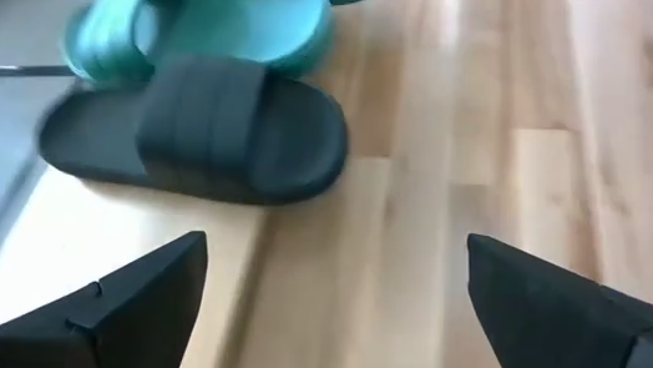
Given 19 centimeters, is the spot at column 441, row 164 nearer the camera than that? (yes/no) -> No
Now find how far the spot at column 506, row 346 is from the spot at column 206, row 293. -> 18.8 centimeters
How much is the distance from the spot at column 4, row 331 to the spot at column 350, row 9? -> roughly 41.0 centimeters
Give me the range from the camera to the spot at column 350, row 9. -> About 40.8 centimeters.
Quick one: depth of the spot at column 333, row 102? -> Roughly 25.9 centimeters from the viewpoint.
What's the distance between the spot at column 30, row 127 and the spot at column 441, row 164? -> About 213.0 centimeters.
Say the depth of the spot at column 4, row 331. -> Roughly 5.6 centimeters from the viewpoint.
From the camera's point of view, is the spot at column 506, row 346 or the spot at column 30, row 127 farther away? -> Looks like the spot at column 30, row 127.
